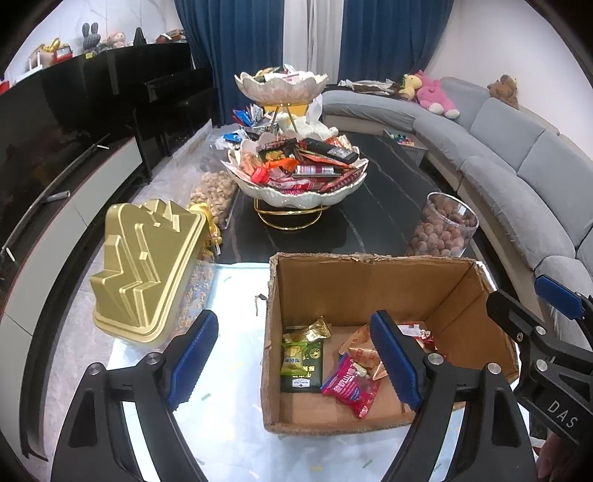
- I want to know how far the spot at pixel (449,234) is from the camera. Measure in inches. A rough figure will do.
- 11 inches
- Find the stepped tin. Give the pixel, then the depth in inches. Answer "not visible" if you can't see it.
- (145,271), 8 inches
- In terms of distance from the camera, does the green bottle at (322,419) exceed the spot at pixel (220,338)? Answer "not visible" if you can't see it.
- not visible
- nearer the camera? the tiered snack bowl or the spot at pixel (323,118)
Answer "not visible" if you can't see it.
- the tiered snack bowl
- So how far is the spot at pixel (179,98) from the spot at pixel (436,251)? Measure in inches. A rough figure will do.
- 78 inches
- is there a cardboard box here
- yes
